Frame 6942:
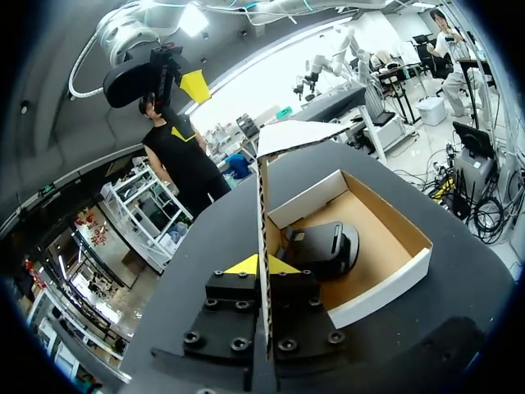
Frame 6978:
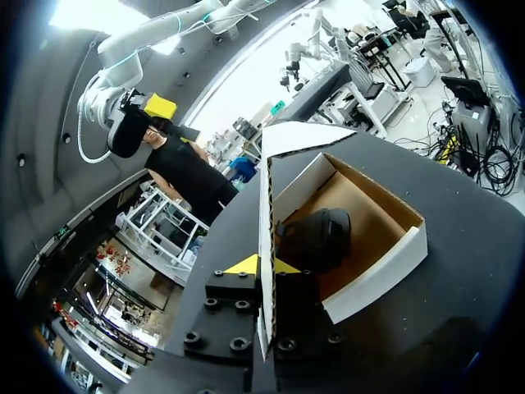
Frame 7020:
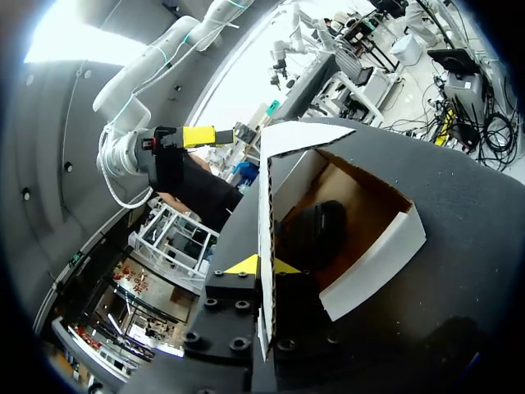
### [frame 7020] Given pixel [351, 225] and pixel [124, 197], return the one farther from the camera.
Pixel [124, 197]

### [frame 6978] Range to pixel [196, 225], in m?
3.46 m

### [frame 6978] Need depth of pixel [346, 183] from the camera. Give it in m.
0.21 m

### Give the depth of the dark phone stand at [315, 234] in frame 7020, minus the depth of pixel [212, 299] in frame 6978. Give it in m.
0.10 m

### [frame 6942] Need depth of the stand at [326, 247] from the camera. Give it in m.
0.17 m

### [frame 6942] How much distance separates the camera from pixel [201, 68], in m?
3.53 m

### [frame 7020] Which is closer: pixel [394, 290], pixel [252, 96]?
Pixel [394, 290]

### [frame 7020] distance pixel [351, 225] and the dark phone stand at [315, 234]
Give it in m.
0.04 m

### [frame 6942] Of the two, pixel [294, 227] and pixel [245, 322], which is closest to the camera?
Pixel [245, 322]

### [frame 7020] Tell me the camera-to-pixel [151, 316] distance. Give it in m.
2.86 m

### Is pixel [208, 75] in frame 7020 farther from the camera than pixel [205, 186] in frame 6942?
Yes

